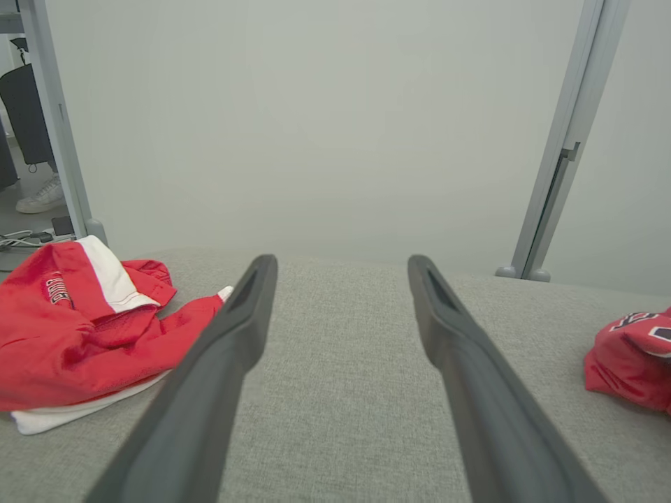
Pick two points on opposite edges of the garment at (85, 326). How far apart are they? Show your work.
Real size ≈ 15.3 cm
Endpoints: (16, 419), (135, 261)
Size in the image = √((135 − 16)² + (419 − 261)²) = 198 px
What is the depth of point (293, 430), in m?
0.217
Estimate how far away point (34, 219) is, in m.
1.289
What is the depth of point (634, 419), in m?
0.231
